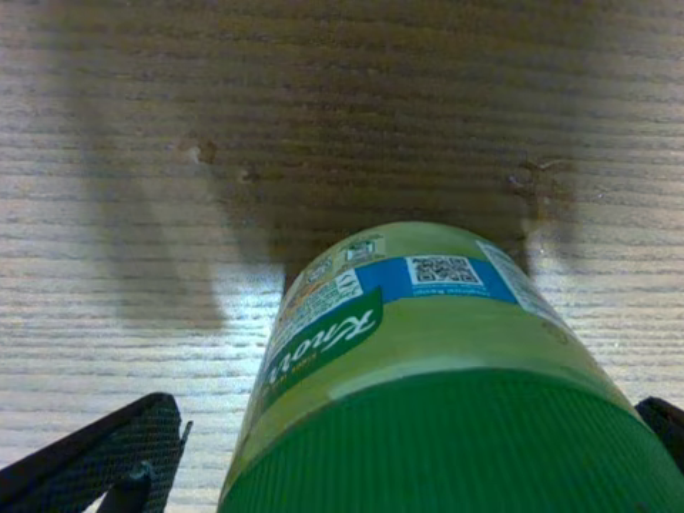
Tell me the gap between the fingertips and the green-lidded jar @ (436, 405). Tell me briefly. The gap between the jaw tips and the green-lidded jar @ (436, 405) is about 44 mm.
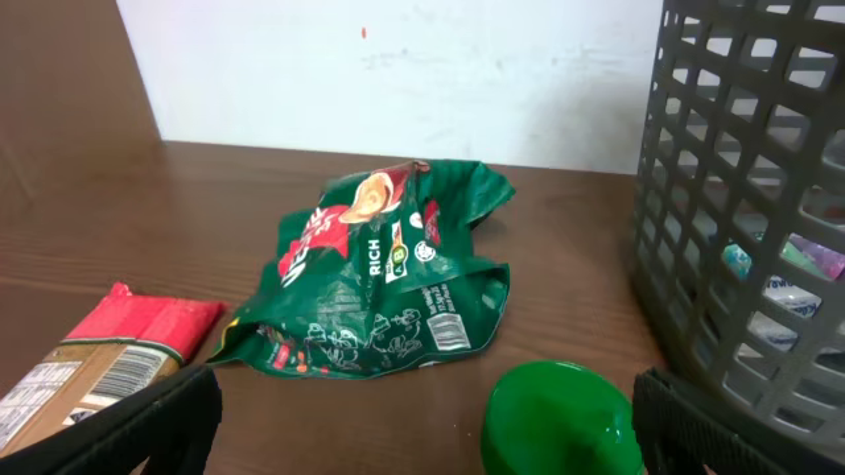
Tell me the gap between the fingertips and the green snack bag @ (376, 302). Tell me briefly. The gap between the jaw tips and the green snack bag @ (376, 302) is about 180 mm.
